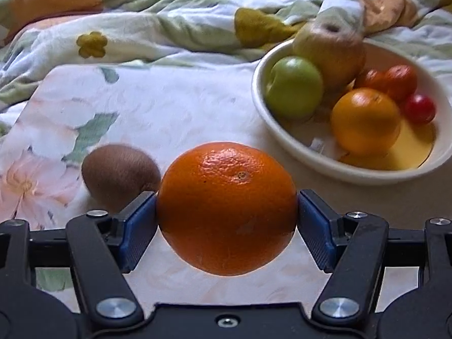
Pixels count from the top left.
**Question:** Would the red fruit at (420, 109) mostly fit inside a crop of the image's left half?
**Answer:** no

**Question:** Suppose the red fruit at (420, 109) and the green apple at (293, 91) switched positions. On which side of the red fruit at (420, 109) would the green apple then be, right or left?
**Answer:** right

